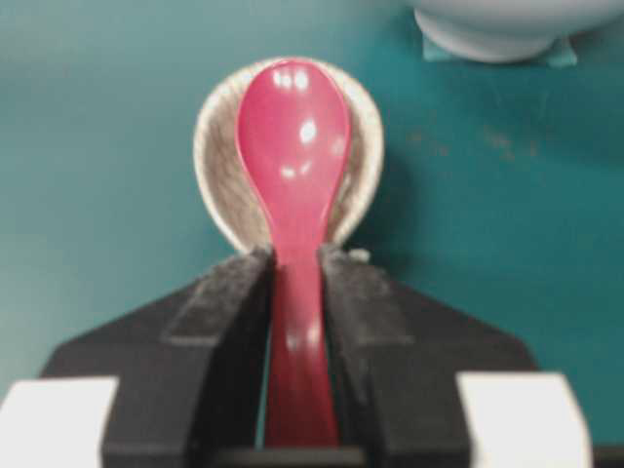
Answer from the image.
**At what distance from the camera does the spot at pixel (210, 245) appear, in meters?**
0.221 m

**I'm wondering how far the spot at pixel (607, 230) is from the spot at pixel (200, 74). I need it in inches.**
6.9 in

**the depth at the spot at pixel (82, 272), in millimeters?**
215 mm

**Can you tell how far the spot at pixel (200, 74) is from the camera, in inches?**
10.7 in

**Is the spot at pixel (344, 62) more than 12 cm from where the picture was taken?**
yes

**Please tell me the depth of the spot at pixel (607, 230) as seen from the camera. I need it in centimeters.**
22.6 cm

